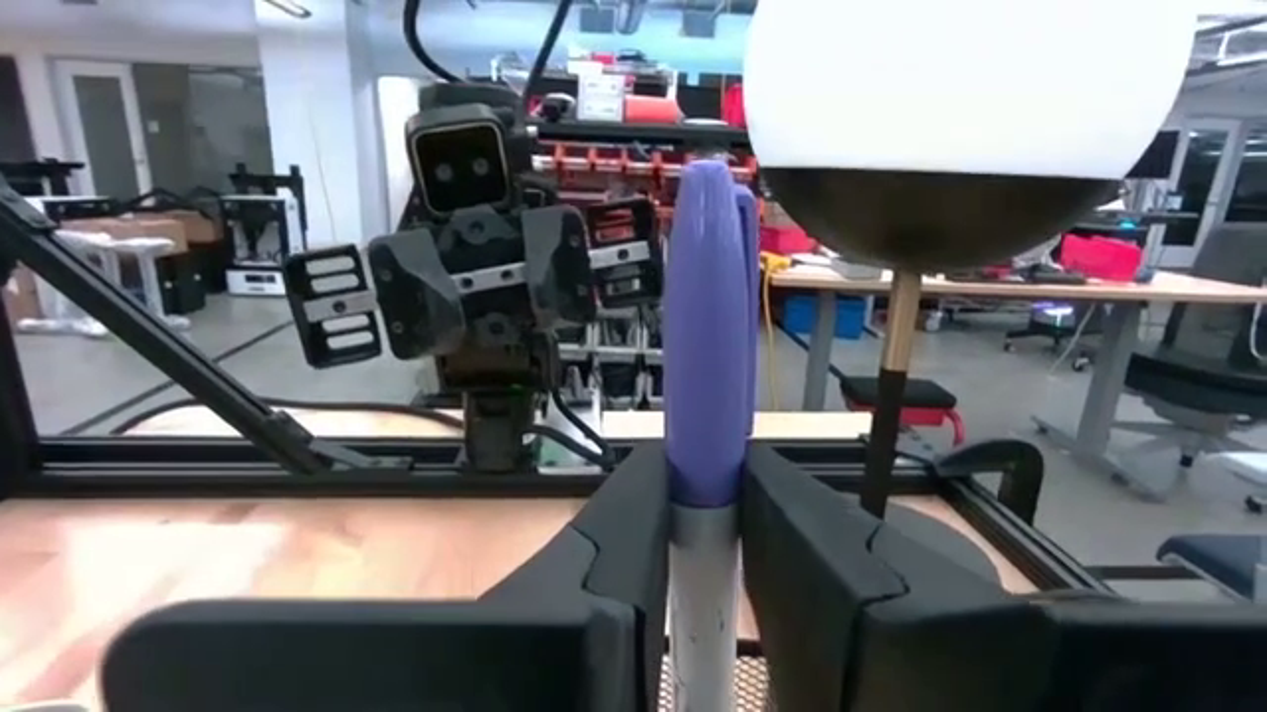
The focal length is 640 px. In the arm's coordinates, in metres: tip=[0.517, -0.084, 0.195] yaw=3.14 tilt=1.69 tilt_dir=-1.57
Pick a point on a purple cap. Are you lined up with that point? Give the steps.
Purple cap: at (711, 337)
Going straight down, the gripper lands at: (698, 465)
Offset right in the image ≈ -0.001 m
Offset up in the image ≈ -0.013 m (measured parallel to the ground, though from here the point appears above the landing spot)
Image right, in the arm's axes = (cos(yaw), sin(yaw)) = (cos(3.14), sin(3.14)) = (-1.000, 0.002)
Image up, in the arm's axes = (-sin(yaw), cos(yaw)) = (-0.002, -1.000)
Move = offset right × image right + offset up × image up = -0.001 × (-1.000, 0.002) + (-0.013) × (-0.002, -1.000) = (0.001, 0.013) m
Target = tip + move = (0.517, -0.084) + (0.001, 0.013) = (0.518, -0.071) m
Distance to move = √(0.001² + 0.013²) = 0.013 m
Lined up (within 0.02 m)? 0.013 < 0.02, so yes
